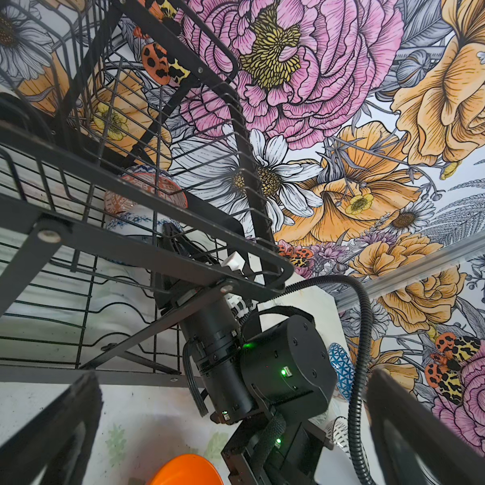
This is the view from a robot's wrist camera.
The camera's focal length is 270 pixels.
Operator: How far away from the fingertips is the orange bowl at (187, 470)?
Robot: 271 mm.
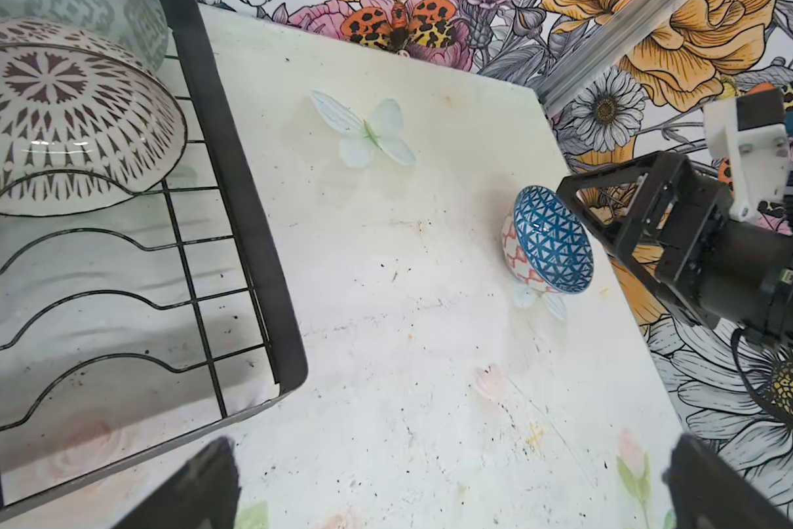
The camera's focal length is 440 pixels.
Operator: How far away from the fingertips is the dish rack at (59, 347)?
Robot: 241 mm.
